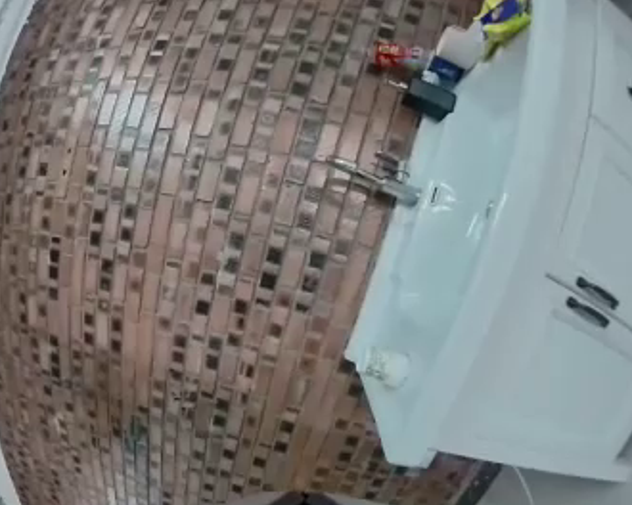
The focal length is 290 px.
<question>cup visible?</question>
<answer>Yep</answer>
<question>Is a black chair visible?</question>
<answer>Nope</answer>
